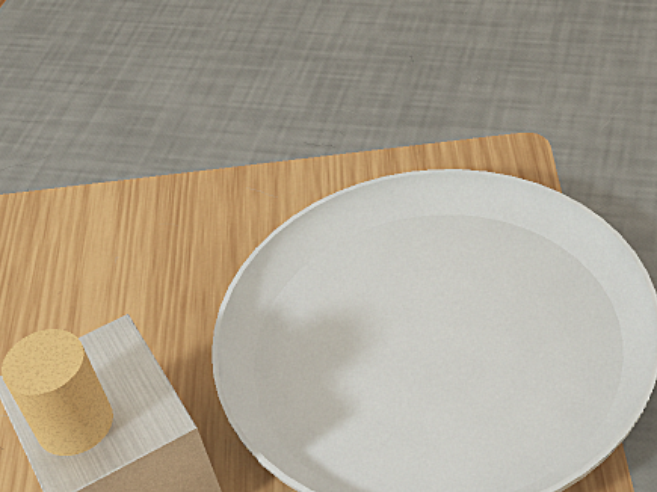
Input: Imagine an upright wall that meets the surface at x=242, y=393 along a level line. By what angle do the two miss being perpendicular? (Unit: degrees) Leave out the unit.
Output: 37
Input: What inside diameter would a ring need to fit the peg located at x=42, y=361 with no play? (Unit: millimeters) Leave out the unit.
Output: 29
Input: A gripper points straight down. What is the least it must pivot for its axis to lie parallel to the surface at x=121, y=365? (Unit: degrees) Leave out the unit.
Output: 90
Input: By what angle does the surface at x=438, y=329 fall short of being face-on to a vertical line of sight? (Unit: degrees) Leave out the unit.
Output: 0
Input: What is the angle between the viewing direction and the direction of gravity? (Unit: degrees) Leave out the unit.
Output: 44
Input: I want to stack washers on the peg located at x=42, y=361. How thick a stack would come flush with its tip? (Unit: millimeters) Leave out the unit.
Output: 38
